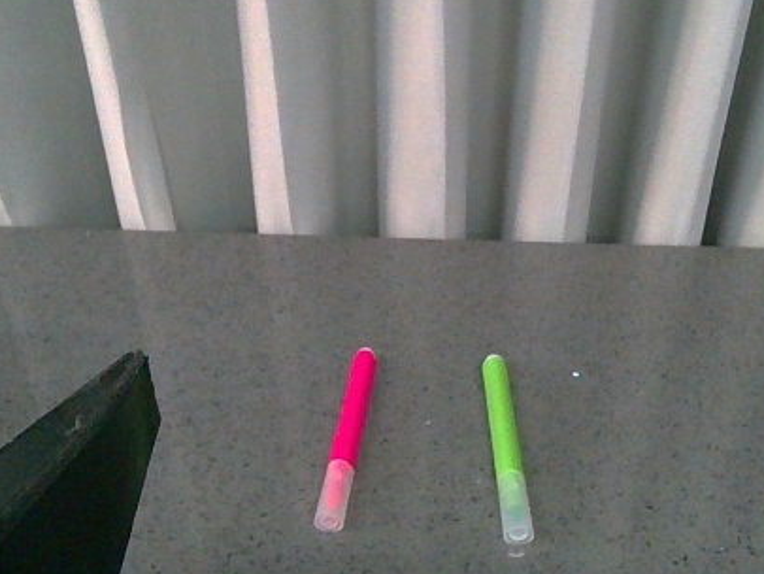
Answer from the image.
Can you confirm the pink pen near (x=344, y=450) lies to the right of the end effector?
no
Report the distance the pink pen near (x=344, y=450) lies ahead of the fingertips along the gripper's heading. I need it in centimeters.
around 22.5 centimeters
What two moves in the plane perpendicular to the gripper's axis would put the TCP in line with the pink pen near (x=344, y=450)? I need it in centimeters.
3.5 centimeters left; 26.3 centimeters down
